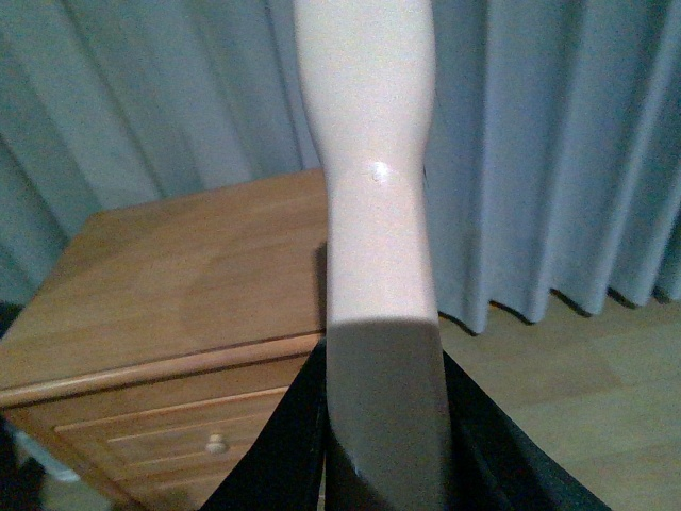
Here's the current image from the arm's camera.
Between point x=410, y=185 and the pale handle near x=372, y=159, the distance is 1.0 cm.
The camera sees the pale handle near x=372, y=159 at a depth of 9.4 cm.
Between point x=624, y=449 and point x=92, y=371, the one lying at greater depth is point x=624, y=449.
Looking through the camera, point x=332, y=180 is about 9.7 cm away.
Point x=139, y=479 is at a depth of 62.0 cm.
